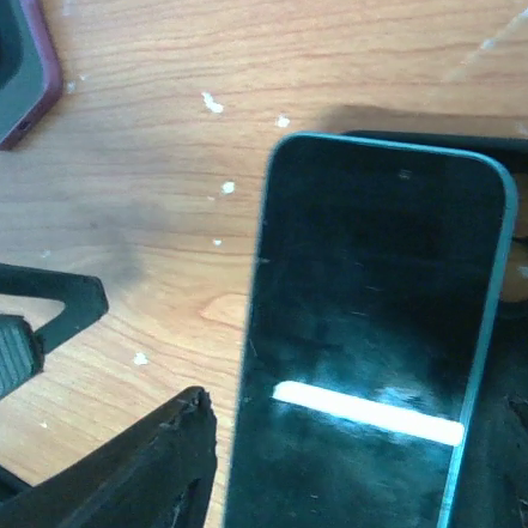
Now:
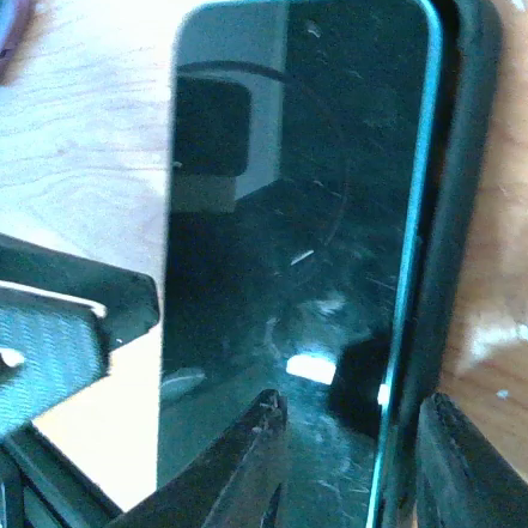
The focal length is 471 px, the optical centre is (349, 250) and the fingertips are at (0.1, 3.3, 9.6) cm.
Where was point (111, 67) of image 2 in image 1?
[166, 155]
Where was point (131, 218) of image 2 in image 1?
[184, 295]
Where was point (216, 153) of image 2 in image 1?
[302, 254]
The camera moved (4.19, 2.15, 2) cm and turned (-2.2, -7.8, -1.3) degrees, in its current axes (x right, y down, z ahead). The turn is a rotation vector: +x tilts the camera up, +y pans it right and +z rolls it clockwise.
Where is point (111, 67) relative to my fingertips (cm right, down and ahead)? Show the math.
Match in image 1: (166, 155)
Lens distortion: small
Corrected for the turn = (166, 155) rotated by (2.2, 7.8, 1.3) degrees = (238, 137)
Shift in x = 238 - 111 = 127 px
Pixels from centre = 238 - 349 = -111 px
Depth = (focal length * move right - pixels from centre * move ahead) / shift = (471 * 4.19 - (-111) * 2) / 127 = (1973.49 - (-222)) / 127 = 2195.49 / 127 = 17.3 cm
Right of the camera: about -8.9 cm
Down from the camera: about -6.8 cm
Offset = (right, down, depth) - fingertips = (-8.9, -6.8, 17.3) - (0.1, 3.3, 9.6) = (-9.0, -10.1, 7.7) cm
Between the fingers? no
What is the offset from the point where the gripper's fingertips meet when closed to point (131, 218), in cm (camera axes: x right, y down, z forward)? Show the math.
Match in image 1: (184, 295)
Lens distortion: small
Corrected for the turn = (184, 295) rotated by (2.2, 7.8, 1.3) degrees = (253, 273)
Shift in x = 253 - 131 = 122 px
Pixels from centre = 253 - 349 = -96 px
Depth = (focal length * move right - pixels from centre * move ahead) / shift = (471 * 4.19 - (-96) * 2) / 122 = (1973.49 - (-192)) / 122 = 2165.49 / 122 = 17.7 cm
Right of the camera = (x - centre x) * depth / focal length = (131 - 349) * 17.7 / 471 = -8.2 cm
Down from the camera = (y - centre y) * depth / focal length = (218 - 250) * 17.7 / 471 = -1.2 cm
Offset = (right, down, depth) - fingertips = (-8.2, -1.2, 17.7) - (0.1, 3.3, 9.6) = (-8.3, -4.5, 8.1) cm
Between the fingers? no
